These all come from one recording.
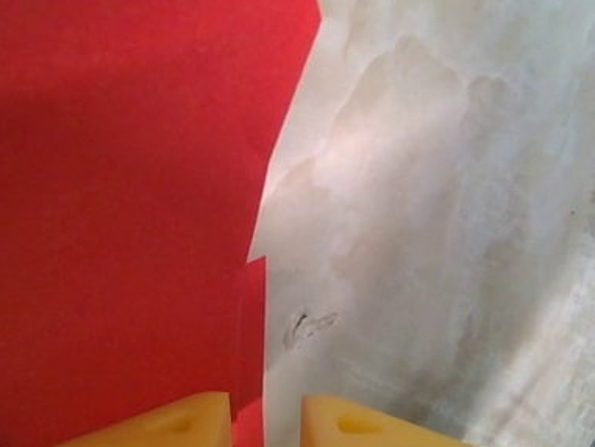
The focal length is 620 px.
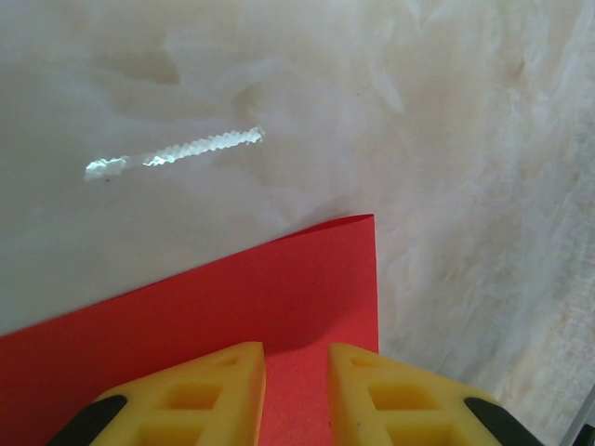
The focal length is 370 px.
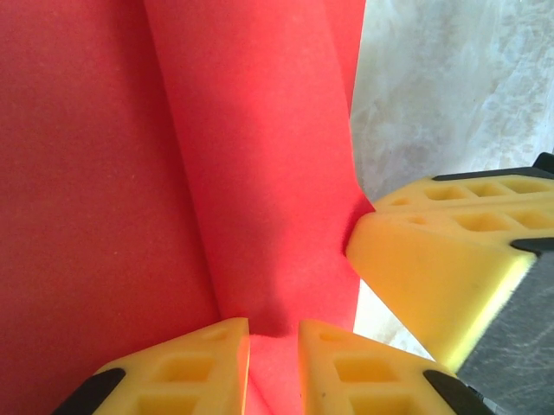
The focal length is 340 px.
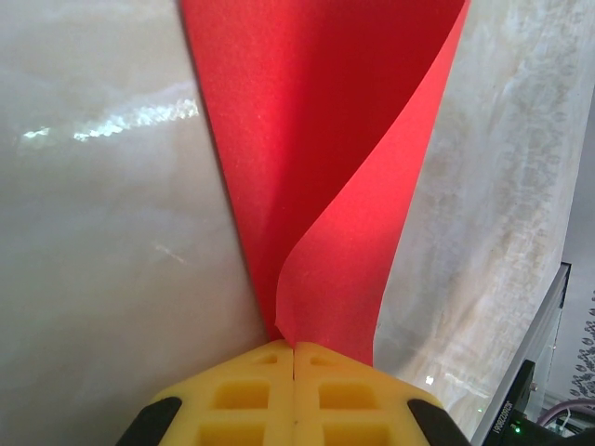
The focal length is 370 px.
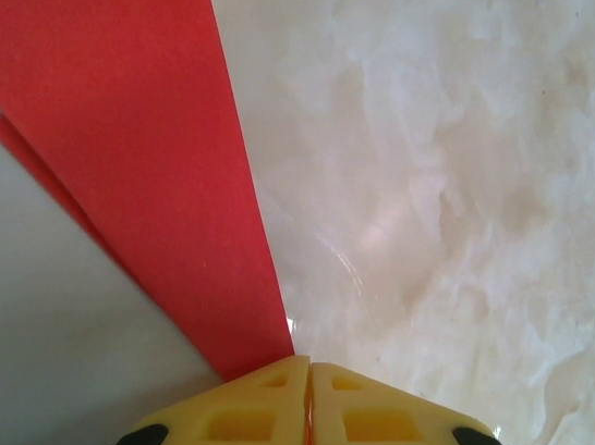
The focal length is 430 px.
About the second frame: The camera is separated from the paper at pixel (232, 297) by 0.083 m.
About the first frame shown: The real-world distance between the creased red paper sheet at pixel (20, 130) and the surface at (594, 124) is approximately 0.194 m.
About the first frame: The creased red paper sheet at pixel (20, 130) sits 0.059 m from the camera.
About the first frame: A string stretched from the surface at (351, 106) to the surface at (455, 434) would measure 0.118 m.
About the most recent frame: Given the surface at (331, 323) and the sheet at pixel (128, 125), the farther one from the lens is the surface at (331, 323).
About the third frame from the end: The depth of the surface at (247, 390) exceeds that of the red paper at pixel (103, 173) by 0.037 m.
